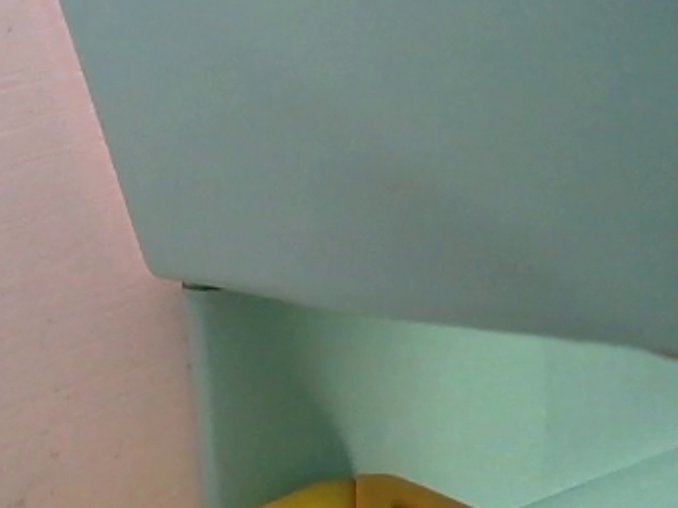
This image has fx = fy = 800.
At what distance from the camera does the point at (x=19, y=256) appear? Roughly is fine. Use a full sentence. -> Along the camera's viewing axis, the point at (x=19, y=256) is 74 mm out.
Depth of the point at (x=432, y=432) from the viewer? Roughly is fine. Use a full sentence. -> The depth of the point at (x=432, y=432) is 102 mm.
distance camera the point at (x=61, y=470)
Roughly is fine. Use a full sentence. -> The point at (x=61, y=470) lies at roughly 77 mm from the camera.
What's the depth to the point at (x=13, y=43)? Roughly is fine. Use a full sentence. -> The distance between the lens and the point at (x=13, y=43) is 73 mm.
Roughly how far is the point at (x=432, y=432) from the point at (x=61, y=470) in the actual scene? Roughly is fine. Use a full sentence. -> The vector from the point at (x=432, y=432) to the point at (x=61, y=470) has a length of 46 mm.
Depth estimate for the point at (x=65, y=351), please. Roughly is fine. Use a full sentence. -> Measured from the camera, the point at (x=65, y=351) is 77 mm away.
